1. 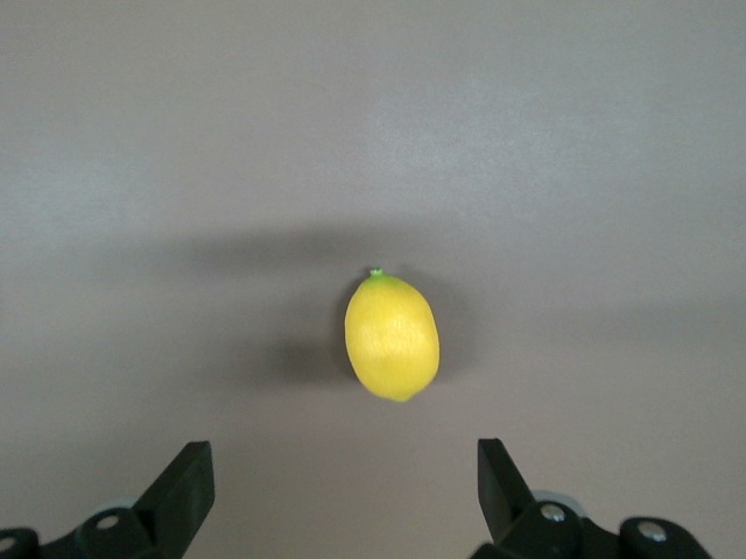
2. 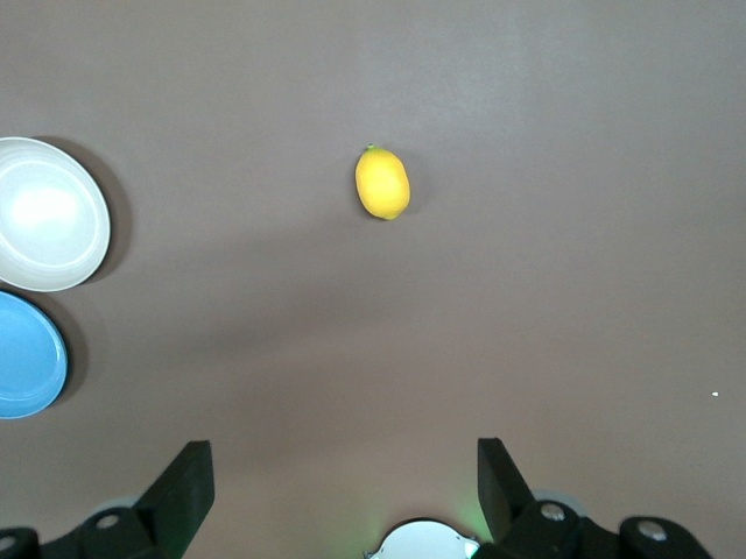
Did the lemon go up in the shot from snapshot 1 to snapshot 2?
Yes.
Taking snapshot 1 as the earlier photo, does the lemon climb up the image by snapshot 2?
Yes.
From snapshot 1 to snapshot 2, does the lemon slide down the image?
No.
